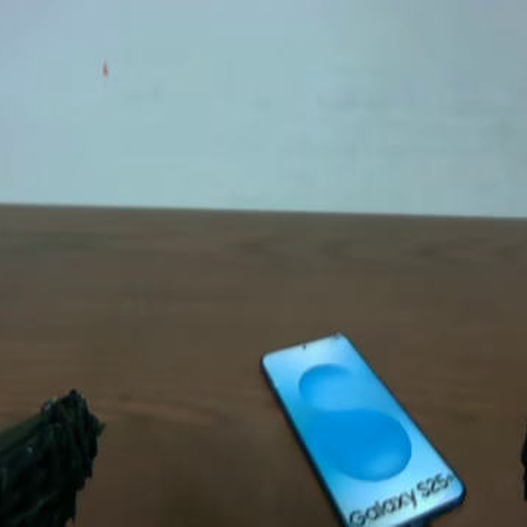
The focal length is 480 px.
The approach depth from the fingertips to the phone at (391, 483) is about 4.5 inches.
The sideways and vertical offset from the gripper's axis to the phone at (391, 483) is 1.8 inches to the right and 6.2 inches down.
